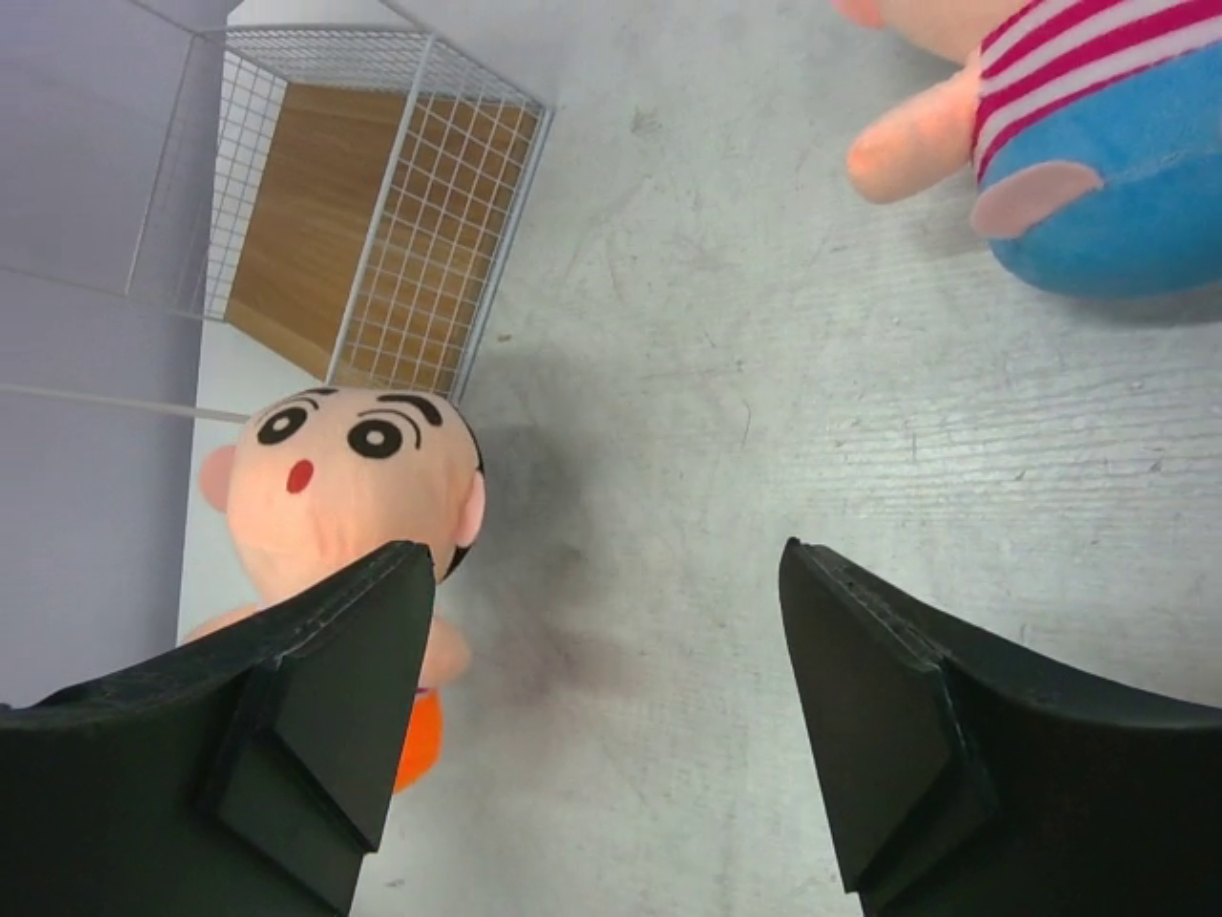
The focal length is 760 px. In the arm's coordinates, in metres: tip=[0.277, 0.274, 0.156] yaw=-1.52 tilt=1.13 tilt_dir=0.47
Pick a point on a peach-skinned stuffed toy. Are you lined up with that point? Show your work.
Peach-skinned stuffed toy: pixel (337, 472)
Spot straight below the gripper: (885, 544)
Error right in the image ≈ -0.162 m
Error up in the image ≈ 0.026 m
Image right, in the arm's axes = (cos(yaw), sin(yaw)) = (cos(-1.52), sin(-1.52)) = (0.051, -0.999)
Image up, in the arm's axes = (-sin(yaw), cos(yaw)) = (0.999, 0.051)
Move = error right × image right + error up × image up = -0.162 × (0.051, -0.999) + 0.026 × (0.999, 0.051) = (0.018, 0.163) m
New position = tip + move = (0.277, 0.274) + (0.018, 0.163) = (0.295, 0.437) m
Length of the move = √(0.018² + 0.163²) = 0.164 m
Lined up (within 0.02 m)? 0.164 ≥ 0.02, so no
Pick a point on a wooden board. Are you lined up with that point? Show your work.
Wooden board: pixel (434, 243)
Spot straight below the gripper: (885, 544)
Error right in the image ≈ -0.246 m
Error up in the image ≈ 0.169 m
Image right, in the arm's axes = (cos(yaw), sin(yaw)) = (cos(-1.52), sin(-1.52)) = (0.051, -0.999)
Image up, in the arm's axes = (-sin(yaw), cos(yaw)) = (0.999, 0.051)
Move = error right × image right + error up × image up = -0.246 × (0.051, -0.999) + 0.169 × (0.999, 0.051) = (0.156, 0.254) m
New position = tip + move = (0.277, 0.274) + (0.156, 0.254) = (0.433, 0.528) m
Length of the move = √(0.156² + 0.254²) = 0.298 m
Lined up (within 0.02 m)? 0.298 ≥ 0.02, so no
